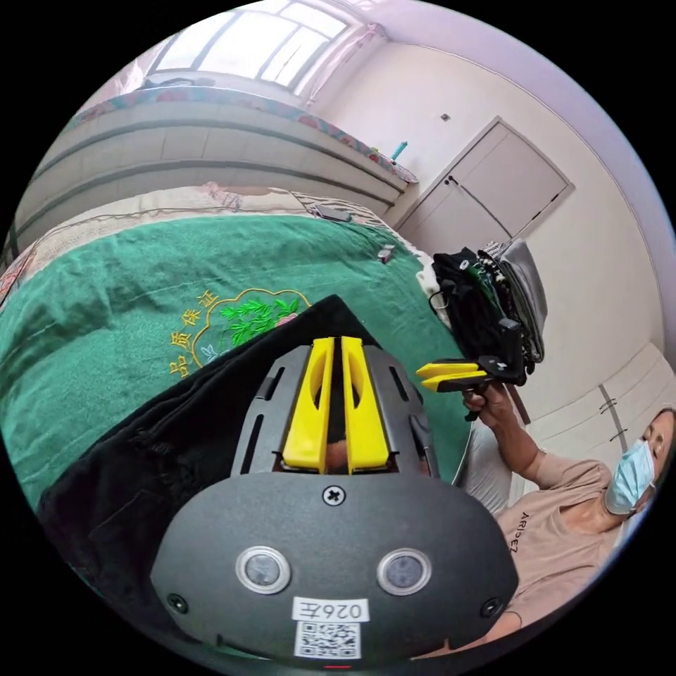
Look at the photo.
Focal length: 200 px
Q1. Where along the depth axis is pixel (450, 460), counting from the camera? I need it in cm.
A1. 33.2

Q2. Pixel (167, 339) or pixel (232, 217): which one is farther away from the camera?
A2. pixel (232, 217)

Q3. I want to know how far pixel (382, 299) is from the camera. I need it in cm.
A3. 48.7

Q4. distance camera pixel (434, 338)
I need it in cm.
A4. 53.5

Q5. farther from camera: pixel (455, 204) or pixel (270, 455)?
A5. pixel (455, 204)

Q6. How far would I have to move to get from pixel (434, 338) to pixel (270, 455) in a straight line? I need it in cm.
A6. 56.3

